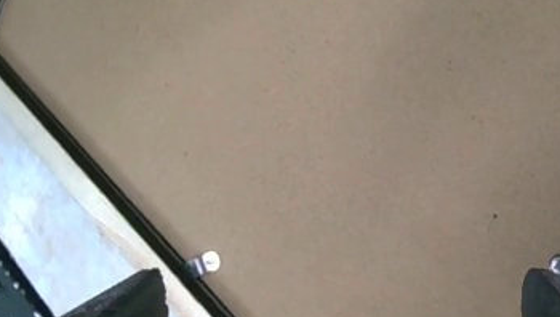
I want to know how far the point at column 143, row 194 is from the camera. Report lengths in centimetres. 33.1 centimetres
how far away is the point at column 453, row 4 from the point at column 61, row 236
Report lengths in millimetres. 248 millimetres
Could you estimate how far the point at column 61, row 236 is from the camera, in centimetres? 38.5 centimetres
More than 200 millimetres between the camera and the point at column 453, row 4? yep
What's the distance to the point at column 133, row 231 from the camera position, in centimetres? 32.4 centimetres
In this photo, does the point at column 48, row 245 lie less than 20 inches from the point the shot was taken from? yep
